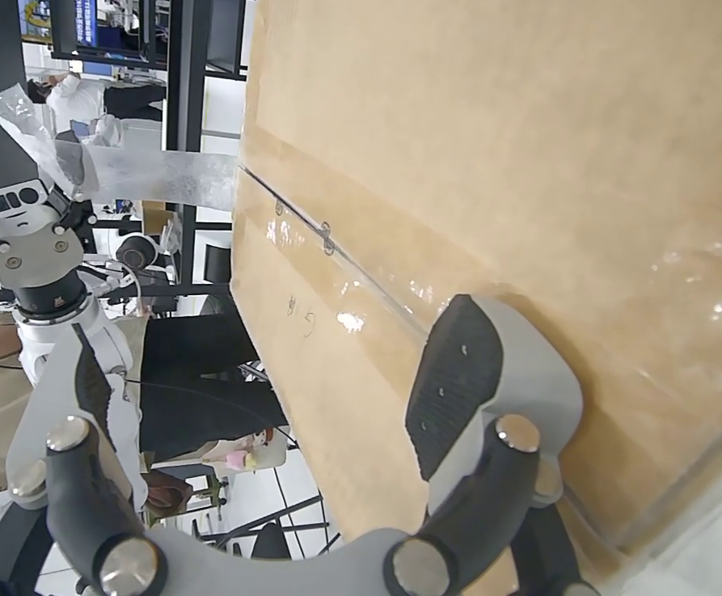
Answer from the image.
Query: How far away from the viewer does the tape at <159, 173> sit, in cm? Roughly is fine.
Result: 30 centimetres
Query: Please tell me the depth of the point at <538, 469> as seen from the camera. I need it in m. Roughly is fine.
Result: 0.08 metres
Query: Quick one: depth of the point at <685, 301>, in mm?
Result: 73 millimetres
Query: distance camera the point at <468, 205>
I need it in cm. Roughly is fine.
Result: 11 centimetres
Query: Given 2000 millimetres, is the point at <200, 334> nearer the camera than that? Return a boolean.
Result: true
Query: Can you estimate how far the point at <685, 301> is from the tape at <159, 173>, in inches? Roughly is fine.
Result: 13 inches
